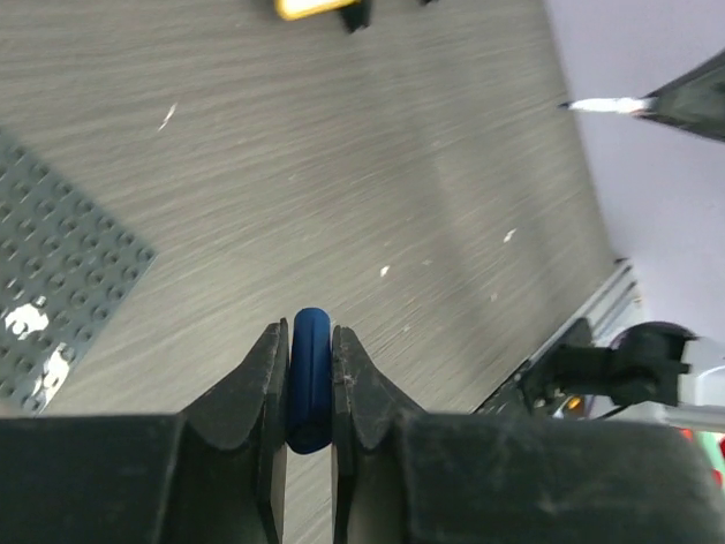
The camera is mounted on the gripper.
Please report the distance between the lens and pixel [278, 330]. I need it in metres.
From the viewpoint of this photo, pixel [278, 330] is 0.134 m away.
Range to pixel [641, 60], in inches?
The camera sees pixel [641, 60] at a depth of 30.2 in.
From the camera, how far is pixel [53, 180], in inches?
The camera sees pixel [53, 180] at a depth of 11.5 in.
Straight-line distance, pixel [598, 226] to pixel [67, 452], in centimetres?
The direct distance between pixel [598, 226] and pixel [67, 452] works out to 90.5 cm.
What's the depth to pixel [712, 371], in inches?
From the viewpoint of this photo, pixel [712, 371] is 21.6 in away.
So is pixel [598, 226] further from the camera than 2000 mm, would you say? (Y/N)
N
